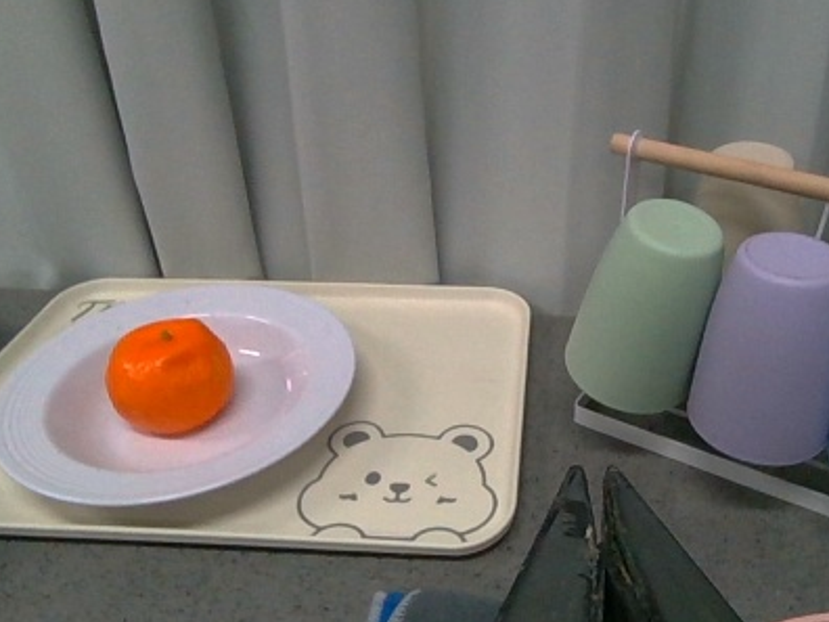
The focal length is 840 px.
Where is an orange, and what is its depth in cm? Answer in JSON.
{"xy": [170, 369], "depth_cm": 50.9}
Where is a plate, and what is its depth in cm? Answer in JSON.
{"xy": [57, 436], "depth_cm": 50.4}
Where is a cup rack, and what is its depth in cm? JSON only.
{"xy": [811, 484], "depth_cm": 48.1}
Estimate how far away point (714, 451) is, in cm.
50.3
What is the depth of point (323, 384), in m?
0.541
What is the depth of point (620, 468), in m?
0.515
